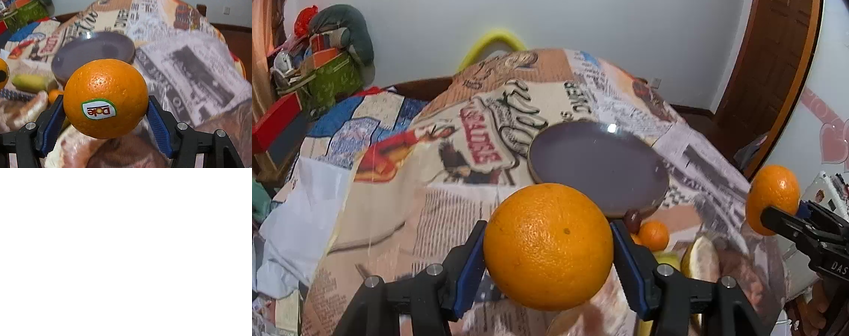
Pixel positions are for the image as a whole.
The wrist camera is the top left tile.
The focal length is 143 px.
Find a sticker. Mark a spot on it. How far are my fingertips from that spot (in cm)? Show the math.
Where the fingertips would meet: at (106, 102), depth ≈ 12.9 cm
Sticker: at (106, 101), depth ≈ 8.3 cm
Forward = object depth - fingertip depth = 8.3 - 12.9 = -4.6 cm
Right of the fingertips ≈ -0.1 cm
Down from the fingertips ≈ -1.4 cm
Distance = √(forward² + right² + down²) = √((-4.6)² + (-0.1)² + (-1.4)²) = 4.8 cm
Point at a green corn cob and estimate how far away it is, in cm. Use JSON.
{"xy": [30, 82], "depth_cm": 26.2}
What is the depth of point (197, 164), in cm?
12.4
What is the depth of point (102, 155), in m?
0.155
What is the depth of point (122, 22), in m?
0.471
